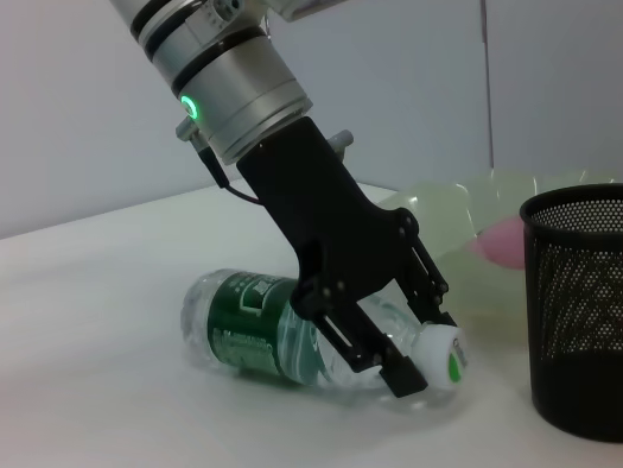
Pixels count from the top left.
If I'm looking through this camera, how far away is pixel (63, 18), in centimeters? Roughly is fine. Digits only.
83
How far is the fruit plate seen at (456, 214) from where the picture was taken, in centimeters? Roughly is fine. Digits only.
60
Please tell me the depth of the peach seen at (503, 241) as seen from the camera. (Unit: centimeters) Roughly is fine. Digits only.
48
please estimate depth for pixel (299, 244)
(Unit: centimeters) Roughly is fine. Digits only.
34
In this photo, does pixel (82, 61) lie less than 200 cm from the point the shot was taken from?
yes
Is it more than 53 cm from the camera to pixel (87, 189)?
yes
